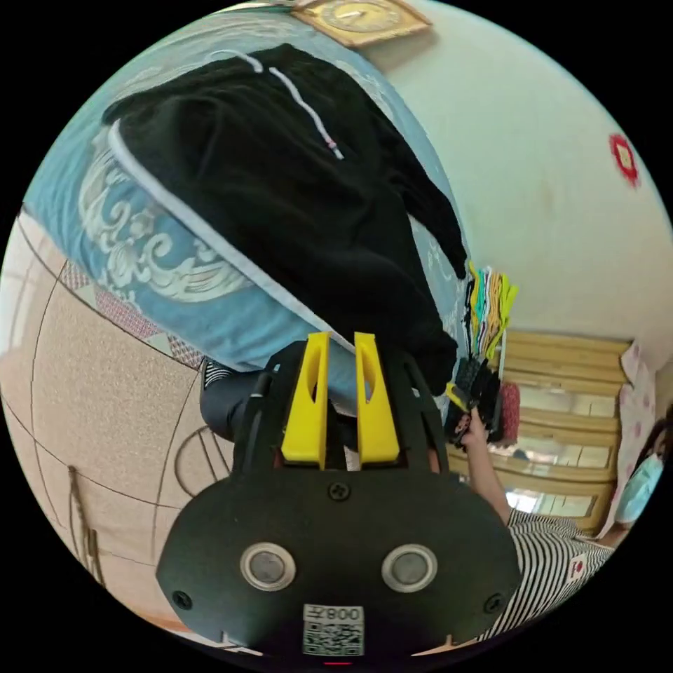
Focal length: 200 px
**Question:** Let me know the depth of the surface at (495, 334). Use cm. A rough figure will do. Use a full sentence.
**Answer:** The estimated depth of the surface at (495, 334) from the camera is 104 centimetres.

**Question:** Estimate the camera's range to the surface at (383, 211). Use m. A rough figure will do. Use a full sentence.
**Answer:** In camera coordinates, the surface at (383, 211) has a depth of 0.38 metres.

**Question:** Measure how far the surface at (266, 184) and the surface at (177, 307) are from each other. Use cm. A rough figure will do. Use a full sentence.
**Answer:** The straight-line distance between the surface at (266, 184) and the surface at (177, 307) is 19 centimetres.

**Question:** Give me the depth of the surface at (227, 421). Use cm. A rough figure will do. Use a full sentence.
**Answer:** The camera is separated from the surface at (227, 421) by 30 centimetres.

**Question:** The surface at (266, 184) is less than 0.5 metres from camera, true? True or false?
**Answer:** True.

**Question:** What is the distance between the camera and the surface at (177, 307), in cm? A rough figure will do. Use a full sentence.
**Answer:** Along the camera's viewing axis, the surface at (177, 307) is 17 centimetres out.

